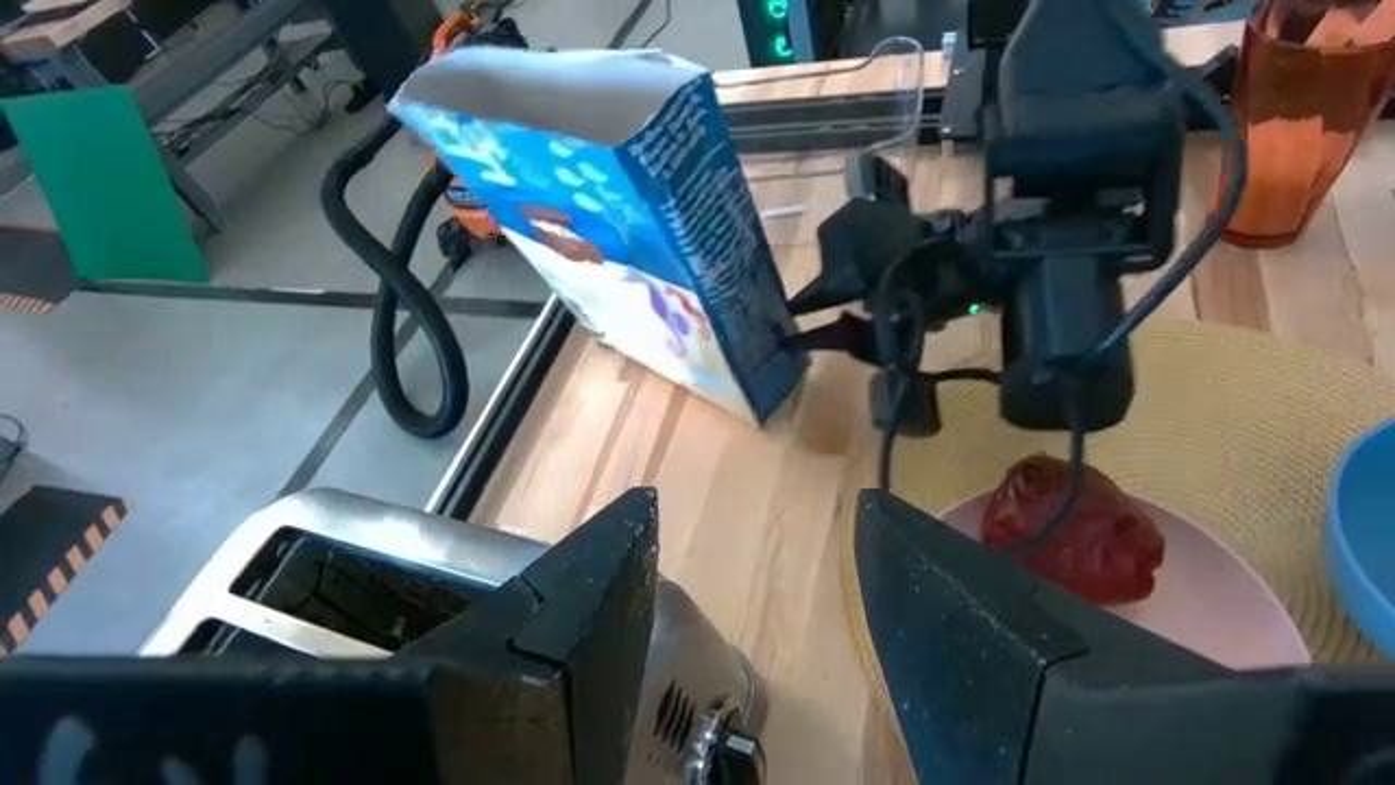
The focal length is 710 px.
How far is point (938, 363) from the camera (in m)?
0.539
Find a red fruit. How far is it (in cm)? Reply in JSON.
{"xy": [1097, 557], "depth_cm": 34.8}
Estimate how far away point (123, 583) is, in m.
1.928
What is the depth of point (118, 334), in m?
2.846
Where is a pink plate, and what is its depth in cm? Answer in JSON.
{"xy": [1212, 609], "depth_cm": 36.5}
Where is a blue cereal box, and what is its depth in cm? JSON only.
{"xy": [578, 134], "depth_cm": 35.1}
